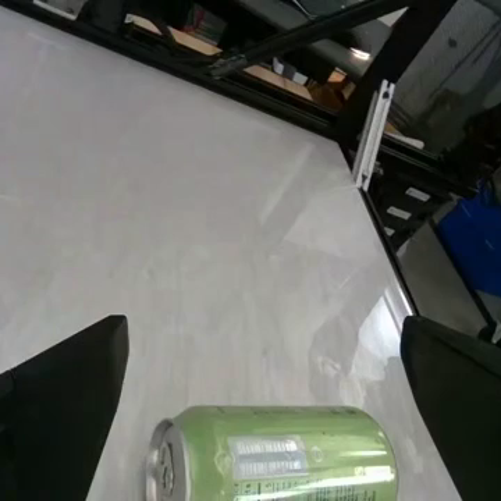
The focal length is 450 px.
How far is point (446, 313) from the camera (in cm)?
206.3
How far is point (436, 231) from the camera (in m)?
2.695
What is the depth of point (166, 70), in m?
0.575
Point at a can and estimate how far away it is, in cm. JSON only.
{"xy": [231, 452], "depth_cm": 19.2}
